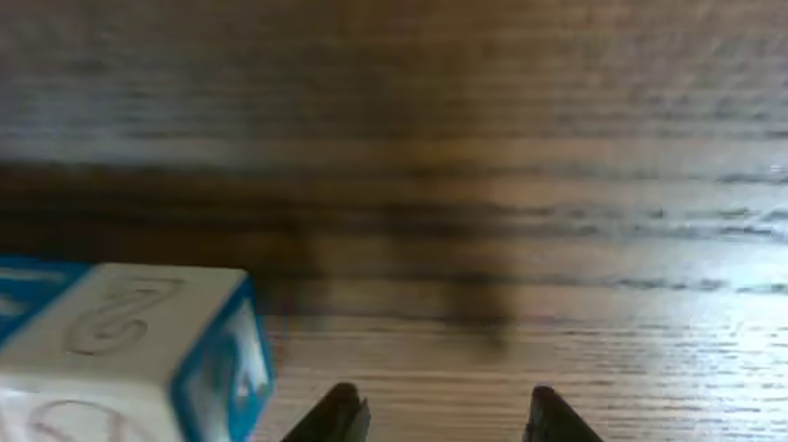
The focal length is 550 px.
the blocks @ (90, 400) depth estimate	80 mm
wrist-cam vertical offset from the gripper's centerline to the blocks @ (90, 400)	13 mm up
the blocks @ (90, 400) L-R distance from jaws	51 mm left
